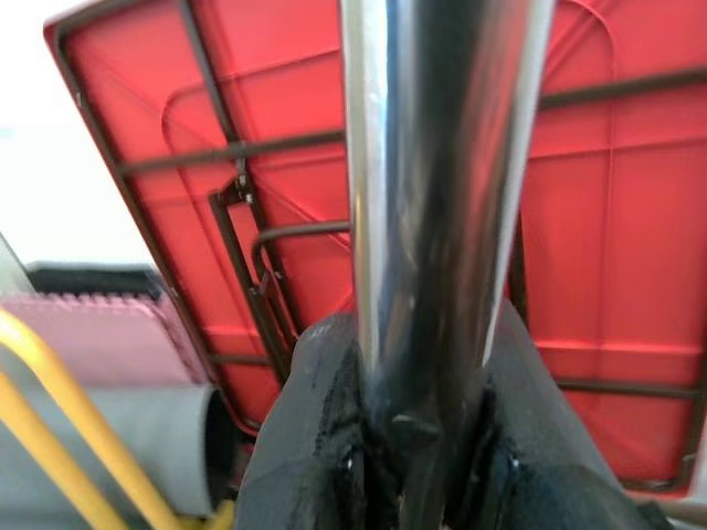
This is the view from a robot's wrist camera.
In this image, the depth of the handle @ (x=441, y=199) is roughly 6.0 centimeters.
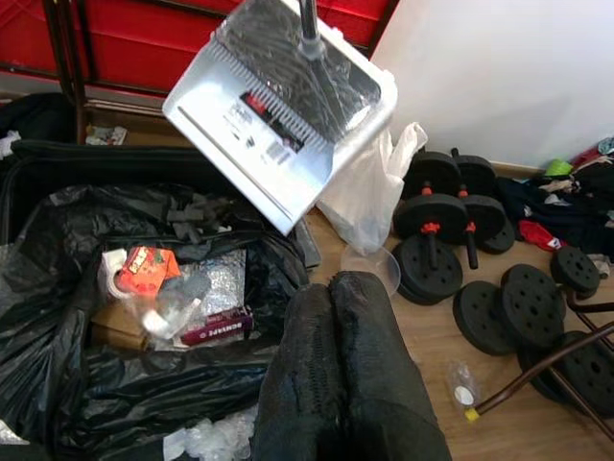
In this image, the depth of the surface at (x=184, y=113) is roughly 57.7 centimeters.
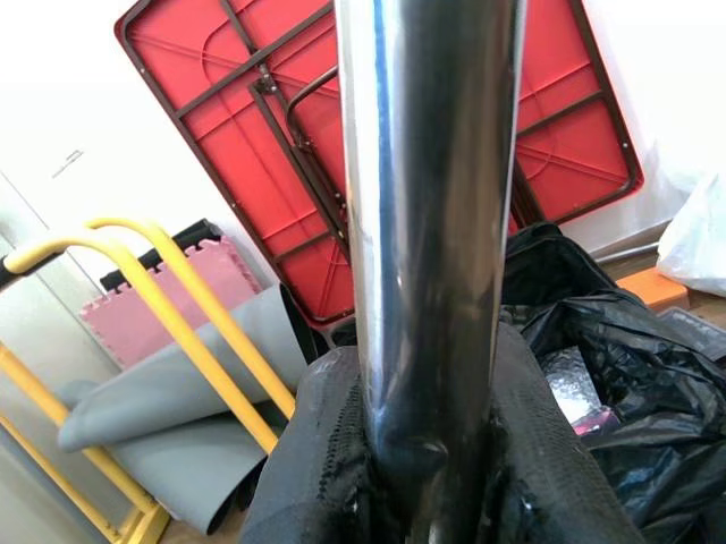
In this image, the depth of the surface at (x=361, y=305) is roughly 6.1 centimeters.
